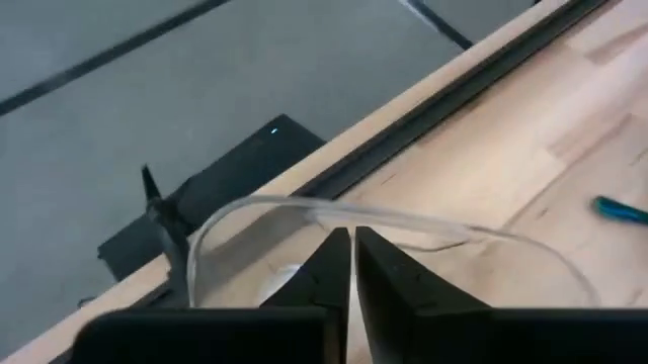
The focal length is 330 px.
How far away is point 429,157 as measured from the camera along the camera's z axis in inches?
11.00

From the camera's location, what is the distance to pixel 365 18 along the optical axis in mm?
1606

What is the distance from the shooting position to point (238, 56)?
1517mm

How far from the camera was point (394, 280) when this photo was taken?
0.224 feet

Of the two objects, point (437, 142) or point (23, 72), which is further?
point (23, 72)

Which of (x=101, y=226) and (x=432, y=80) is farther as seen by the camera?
(x=101, y=226)

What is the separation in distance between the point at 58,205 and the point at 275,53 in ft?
3.559

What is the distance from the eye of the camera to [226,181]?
0.657 metres

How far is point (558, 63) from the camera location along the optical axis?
320 millimetres

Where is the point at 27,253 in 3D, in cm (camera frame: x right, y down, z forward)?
(-106.5, 24.3, 115.6)

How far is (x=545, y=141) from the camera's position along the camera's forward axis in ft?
0.934

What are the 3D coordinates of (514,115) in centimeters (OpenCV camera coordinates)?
(17.1, -6.3, 29.5)

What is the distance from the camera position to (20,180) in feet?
4.175

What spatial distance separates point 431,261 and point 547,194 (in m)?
0.114

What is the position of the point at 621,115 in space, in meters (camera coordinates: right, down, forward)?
(0.267, -0.063, 0.294)

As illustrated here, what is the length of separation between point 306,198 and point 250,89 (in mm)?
1296

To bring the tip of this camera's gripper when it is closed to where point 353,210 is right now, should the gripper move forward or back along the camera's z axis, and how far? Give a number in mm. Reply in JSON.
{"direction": "forward", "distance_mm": 152}

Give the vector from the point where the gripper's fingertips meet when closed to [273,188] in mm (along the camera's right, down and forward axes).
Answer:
(-51, -16, 150)

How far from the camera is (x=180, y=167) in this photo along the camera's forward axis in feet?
4.213

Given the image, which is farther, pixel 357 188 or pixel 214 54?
pixel 214 54

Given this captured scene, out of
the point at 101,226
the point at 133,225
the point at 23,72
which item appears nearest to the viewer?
the point at 133,225

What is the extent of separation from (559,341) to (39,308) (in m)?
1.485

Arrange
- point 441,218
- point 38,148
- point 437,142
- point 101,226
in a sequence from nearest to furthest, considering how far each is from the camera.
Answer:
point 441,218, point 437,142, point 101,226, point 38,148

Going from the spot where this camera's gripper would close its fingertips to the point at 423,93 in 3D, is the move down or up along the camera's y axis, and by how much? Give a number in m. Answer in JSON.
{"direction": "up", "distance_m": 0.101}

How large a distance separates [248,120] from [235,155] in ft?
2.377

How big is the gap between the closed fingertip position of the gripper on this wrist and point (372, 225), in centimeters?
15.0

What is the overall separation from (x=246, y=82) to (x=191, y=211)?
3.192 ft
